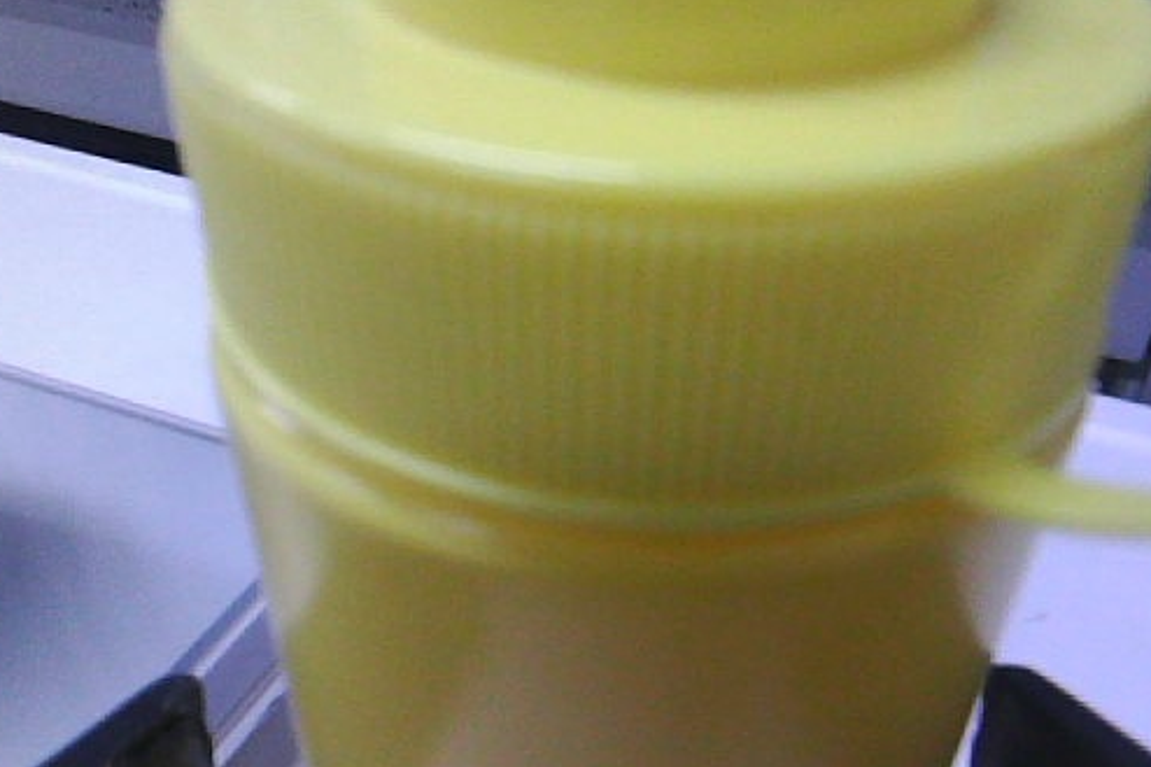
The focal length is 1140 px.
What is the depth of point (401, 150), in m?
0.069
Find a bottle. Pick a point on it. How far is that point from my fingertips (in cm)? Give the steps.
Where the fingertips would meet: at (621, 759), depth ~ 11.7 cm
Bottle: at (662, 255), depth ~ 6.9 cm
Ahead = object depth - fingertip depth = 6.9 - 11.7 = -4.8 cm
Right of the fingertips ~ 0.1 cm
Down from the fingertips ~ -4.3 cm
Distance = sqrt(ahead**2 + right**2 + down**2) = sqrt((-4.8)**2 + 0.1**2 + (-4.3)**2) = 6.4 cm
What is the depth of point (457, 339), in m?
0.073
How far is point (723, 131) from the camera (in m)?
0.074
